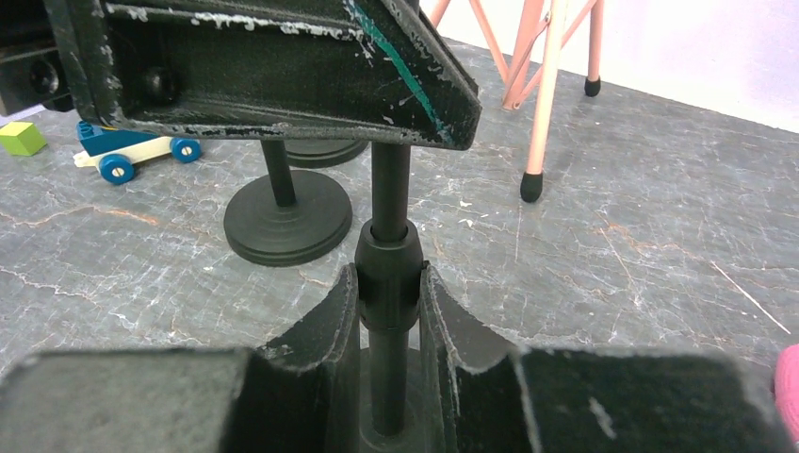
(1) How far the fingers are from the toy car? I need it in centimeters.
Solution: 36.5 centimeters
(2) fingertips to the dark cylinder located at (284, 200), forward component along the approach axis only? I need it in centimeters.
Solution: 15.1 centimeters
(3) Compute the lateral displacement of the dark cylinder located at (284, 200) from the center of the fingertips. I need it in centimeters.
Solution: left 9.3 centimeters
